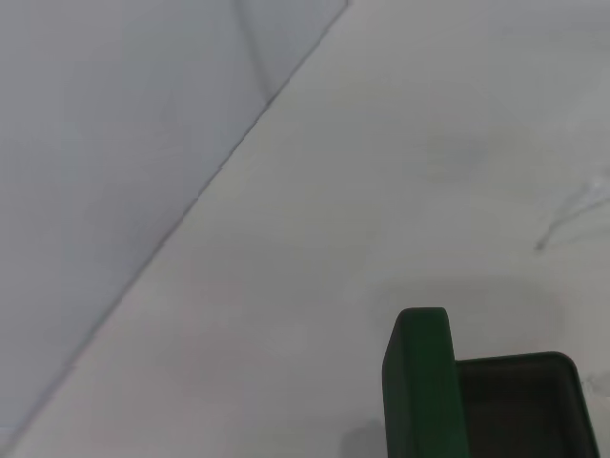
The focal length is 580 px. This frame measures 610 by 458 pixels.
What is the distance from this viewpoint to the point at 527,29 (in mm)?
484

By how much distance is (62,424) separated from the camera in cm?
35.7

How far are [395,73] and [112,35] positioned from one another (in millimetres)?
248

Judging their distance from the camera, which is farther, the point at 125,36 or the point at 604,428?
the point at 125,36

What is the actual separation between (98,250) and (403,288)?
195 mm

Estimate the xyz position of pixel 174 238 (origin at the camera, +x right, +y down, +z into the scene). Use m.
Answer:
(-0.093, 0.005, 0.436)

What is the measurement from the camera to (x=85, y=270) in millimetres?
371

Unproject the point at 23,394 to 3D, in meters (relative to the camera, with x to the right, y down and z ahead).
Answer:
(-0.167, 0.099, 0.357)

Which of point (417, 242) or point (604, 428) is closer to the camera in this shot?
point (604, 428)

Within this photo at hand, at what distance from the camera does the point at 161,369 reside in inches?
14.29

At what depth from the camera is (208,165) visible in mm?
455

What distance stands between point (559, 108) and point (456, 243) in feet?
0.458

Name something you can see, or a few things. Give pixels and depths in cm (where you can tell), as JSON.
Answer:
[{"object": "glasses", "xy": [572, 212]}, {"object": "wall", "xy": [114, 143], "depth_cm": 36.0}]

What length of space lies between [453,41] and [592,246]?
0.237 metres

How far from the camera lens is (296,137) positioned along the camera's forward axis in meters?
0.475

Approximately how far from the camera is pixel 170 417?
340 millimetres

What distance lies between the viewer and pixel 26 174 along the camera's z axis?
31.1 centimetres
